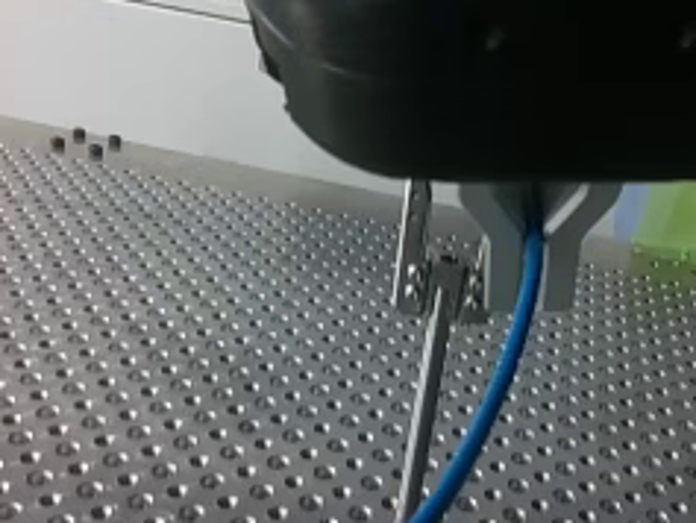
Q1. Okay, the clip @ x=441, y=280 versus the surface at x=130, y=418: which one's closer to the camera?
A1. the clip @ x=441, y=280

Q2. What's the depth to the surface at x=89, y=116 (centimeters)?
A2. ~126.6 cm

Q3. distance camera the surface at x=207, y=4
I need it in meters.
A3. ~1.168 m

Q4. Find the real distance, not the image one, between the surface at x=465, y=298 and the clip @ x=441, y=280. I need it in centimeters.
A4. ~1.0 cm

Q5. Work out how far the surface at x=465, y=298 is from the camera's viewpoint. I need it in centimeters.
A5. ~28.2 cm

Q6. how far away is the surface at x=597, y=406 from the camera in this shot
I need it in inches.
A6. ~17.4 in

